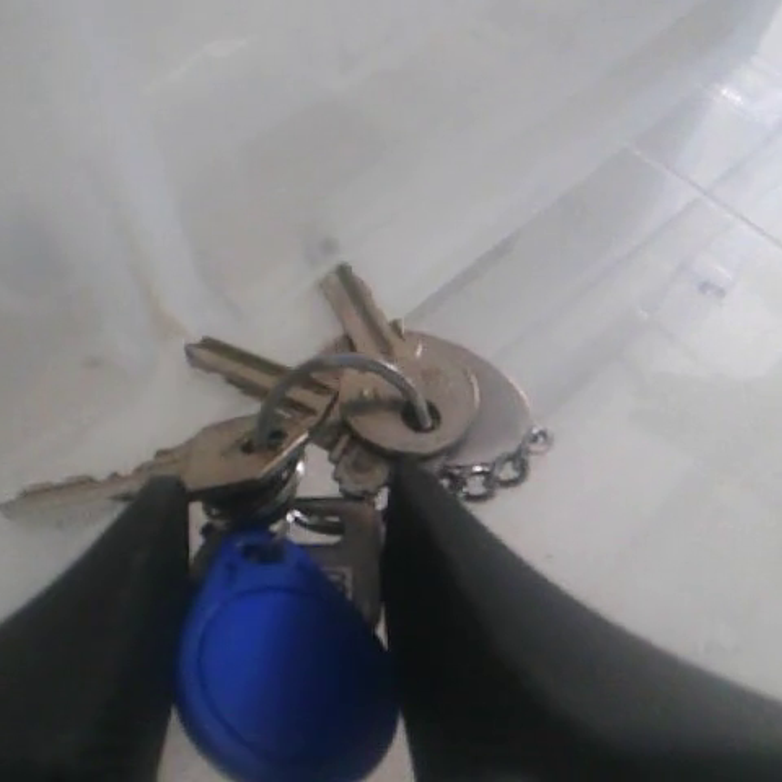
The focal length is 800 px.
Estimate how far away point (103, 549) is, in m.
0.093
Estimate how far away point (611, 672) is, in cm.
6.6
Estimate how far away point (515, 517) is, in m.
0.212
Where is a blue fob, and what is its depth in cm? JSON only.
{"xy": [284, 672], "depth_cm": 10.7}
